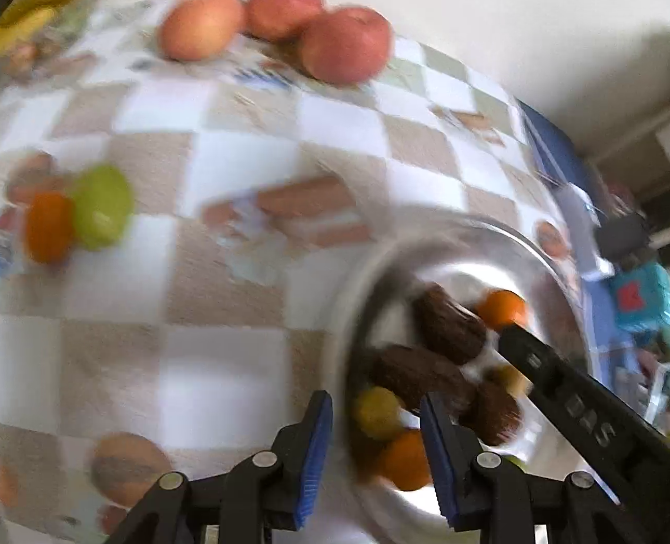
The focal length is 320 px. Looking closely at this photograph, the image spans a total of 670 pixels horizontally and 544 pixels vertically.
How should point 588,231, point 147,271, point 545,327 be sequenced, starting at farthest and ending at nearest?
1. point 588,231
2. point 545,327
3. point 147,271

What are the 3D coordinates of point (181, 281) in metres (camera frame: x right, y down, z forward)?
(-0.082, 0.003, 0.156)

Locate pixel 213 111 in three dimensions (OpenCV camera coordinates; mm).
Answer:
(-86, -113, 191)

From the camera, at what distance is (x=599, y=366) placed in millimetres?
242

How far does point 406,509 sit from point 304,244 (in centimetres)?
16.8

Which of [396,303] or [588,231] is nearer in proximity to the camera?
[396,303]

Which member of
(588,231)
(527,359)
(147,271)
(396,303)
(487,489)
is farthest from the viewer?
(588,231)

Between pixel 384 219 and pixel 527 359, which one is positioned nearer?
pixel 527 359

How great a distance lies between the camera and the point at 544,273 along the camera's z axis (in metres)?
0.21

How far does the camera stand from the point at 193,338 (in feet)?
0.49

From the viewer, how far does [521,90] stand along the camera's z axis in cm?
38.1

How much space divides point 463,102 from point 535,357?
0.31m

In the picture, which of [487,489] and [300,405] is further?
[300,405]

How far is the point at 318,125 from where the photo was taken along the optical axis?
21.4 centimetres

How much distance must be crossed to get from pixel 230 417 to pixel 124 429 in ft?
0.19

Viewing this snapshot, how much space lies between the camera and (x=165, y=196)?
0.17 metres

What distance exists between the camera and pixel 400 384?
154 mm

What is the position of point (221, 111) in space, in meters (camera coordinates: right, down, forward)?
(-0.081, -0.113, 0.193)

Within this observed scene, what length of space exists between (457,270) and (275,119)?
0.17m

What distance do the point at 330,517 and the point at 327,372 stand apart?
8.6 cm

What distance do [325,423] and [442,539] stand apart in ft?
0.46

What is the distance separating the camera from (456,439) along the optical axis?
0.254 ft

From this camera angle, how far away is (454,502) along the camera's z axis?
0.182 ft
